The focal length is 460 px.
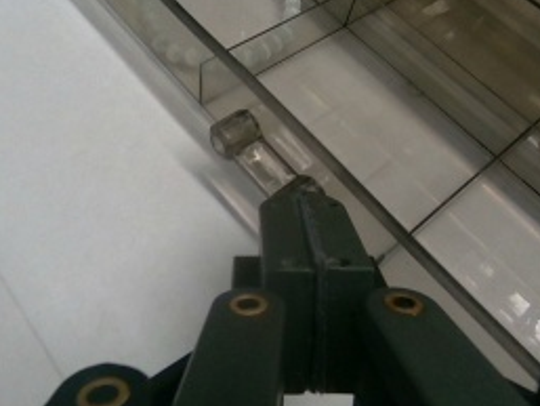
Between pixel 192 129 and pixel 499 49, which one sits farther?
pixel 499 49

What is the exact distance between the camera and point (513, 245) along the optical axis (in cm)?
13.8

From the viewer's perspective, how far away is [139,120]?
0.138m

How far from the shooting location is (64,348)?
10.4 centimetres

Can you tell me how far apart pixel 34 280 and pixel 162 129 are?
0.184 feet

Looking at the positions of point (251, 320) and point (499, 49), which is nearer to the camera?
point (251, 320)

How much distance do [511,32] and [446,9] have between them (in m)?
0.027

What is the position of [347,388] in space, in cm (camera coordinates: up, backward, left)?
(-2.9, -7.2, -1.2)

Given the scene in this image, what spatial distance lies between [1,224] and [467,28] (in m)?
0.178

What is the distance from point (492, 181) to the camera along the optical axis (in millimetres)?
148

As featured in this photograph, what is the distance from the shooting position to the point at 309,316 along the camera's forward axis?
0.072 meters

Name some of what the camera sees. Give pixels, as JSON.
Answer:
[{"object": "clear knob", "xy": [238, 135]}]

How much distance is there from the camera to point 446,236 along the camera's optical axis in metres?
0.135

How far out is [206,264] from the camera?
4.70 inches

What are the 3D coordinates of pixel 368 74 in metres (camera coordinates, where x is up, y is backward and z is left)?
(0.045, -0.163, -0.035)

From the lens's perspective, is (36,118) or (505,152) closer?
(36,118)

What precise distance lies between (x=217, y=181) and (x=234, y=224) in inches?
0.56

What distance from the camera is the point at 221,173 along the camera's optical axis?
0.438 ft
